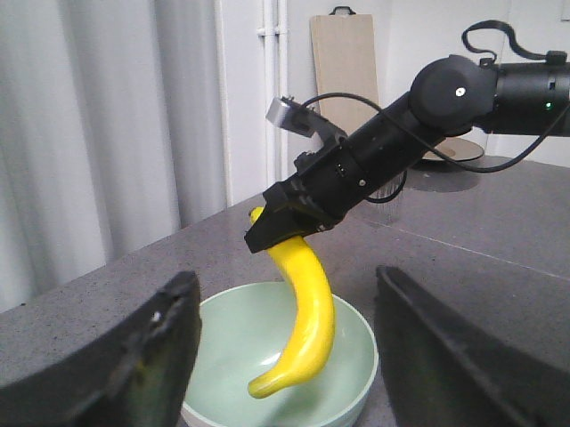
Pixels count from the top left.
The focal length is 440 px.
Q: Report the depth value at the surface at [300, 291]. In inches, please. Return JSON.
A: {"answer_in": 16.3}
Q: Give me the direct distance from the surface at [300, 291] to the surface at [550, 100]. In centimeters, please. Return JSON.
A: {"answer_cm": 25.6}
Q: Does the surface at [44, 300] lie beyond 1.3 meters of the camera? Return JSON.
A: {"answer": false}
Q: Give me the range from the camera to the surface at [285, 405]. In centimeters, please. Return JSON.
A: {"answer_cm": 44.5}
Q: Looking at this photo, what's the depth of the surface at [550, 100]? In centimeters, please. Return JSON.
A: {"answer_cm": 31.6}
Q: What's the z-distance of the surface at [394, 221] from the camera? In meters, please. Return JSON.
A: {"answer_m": 0.841}
